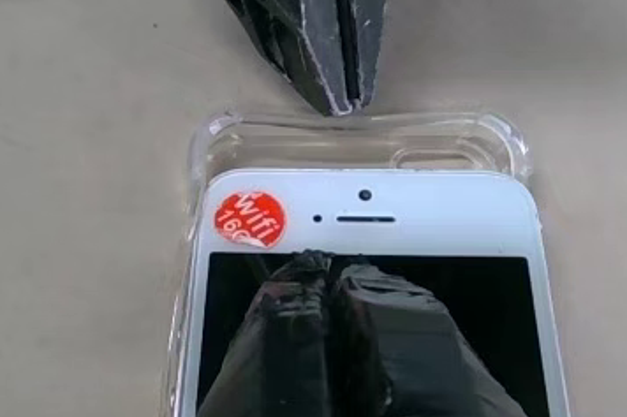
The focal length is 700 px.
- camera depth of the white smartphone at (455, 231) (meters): 0.11
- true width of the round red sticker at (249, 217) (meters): 0.01
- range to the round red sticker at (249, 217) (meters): 0.11
